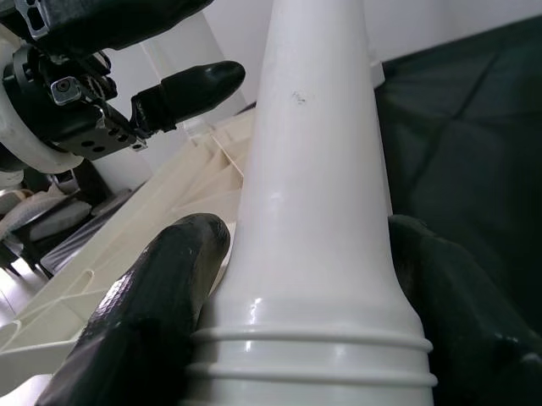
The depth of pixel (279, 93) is ten centimetres.
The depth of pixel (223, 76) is nineteen centimetres.
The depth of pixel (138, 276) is six centimetres.
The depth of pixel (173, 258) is seven centimetres.
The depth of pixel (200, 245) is eight centimetres.
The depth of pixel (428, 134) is thirty-nine centimetres.
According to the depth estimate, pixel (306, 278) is six centimetres from the camera.
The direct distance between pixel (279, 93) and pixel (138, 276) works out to six centimetres.
